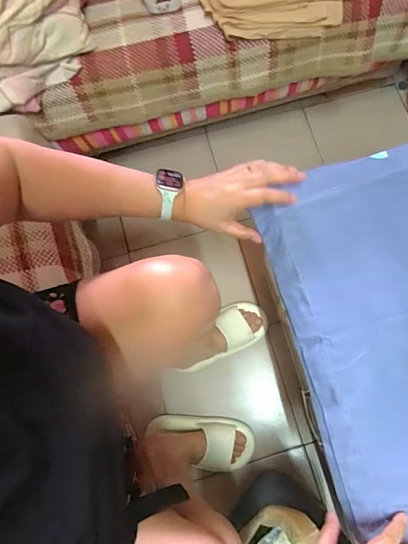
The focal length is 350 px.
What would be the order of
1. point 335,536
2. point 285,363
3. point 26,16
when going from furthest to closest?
point 285,363
point 26,16
point 335,536

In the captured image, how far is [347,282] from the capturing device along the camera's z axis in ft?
1.53

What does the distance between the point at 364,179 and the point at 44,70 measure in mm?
601

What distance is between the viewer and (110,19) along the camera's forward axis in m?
0.74

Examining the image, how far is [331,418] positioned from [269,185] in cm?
31.9

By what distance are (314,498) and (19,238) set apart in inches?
31.50

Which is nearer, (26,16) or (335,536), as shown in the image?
(335,536)

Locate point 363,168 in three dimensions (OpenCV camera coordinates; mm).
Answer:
(245, -153, 504)

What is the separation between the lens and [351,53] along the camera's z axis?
74.5 centimetres

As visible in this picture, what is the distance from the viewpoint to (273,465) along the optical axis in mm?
809

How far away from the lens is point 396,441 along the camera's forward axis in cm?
40.6

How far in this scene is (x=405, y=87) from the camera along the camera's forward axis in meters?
1.03

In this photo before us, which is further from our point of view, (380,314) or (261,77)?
(261,77)

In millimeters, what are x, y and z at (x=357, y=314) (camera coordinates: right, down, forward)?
(213, 59, 449)

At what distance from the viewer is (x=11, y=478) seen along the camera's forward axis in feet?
0.83

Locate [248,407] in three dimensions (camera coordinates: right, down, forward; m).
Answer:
(0.127, 0.347, 0.871)

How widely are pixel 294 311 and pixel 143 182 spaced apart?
0.27 meters

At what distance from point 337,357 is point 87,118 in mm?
703

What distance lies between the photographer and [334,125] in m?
1.09

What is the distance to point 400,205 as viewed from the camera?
0.48 meters

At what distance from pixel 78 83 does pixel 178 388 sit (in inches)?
27.58

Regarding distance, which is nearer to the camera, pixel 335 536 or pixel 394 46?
pixel 335 536

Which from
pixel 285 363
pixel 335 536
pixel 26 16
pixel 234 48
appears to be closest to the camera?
pixel 335 536
